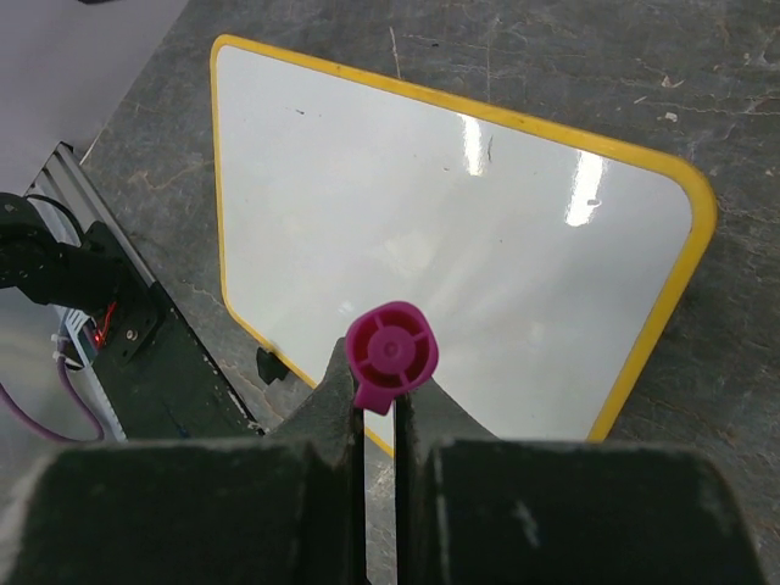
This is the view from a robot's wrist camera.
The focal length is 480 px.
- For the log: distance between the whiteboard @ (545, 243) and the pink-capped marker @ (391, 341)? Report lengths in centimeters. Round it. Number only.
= 12
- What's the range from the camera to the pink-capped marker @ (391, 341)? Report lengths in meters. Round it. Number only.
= 0.09
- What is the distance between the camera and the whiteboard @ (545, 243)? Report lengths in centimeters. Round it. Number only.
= 19
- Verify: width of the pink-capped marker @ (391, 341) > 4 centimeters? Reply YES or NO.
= NO
